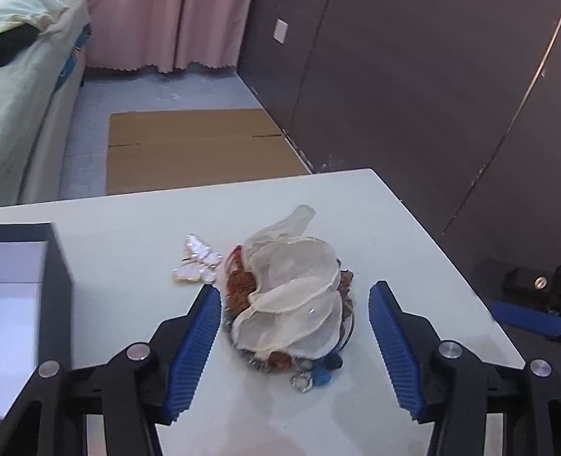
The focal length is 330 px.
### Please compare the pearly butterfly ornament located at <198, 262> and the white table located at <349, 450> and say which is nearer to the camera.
The white table

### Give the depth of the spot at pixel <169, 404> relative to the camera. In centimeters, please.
6.5 centimeters

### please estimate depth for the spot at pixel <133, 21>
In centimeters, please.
117.0 centimeters

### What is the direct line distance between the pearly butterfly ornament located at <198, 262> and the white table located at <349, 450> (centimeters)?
17.0 centimeters

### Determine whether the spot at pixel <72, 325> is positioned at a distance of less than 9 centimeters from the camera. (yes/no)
No

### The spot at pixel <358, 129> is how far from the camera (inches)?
35.5 inches

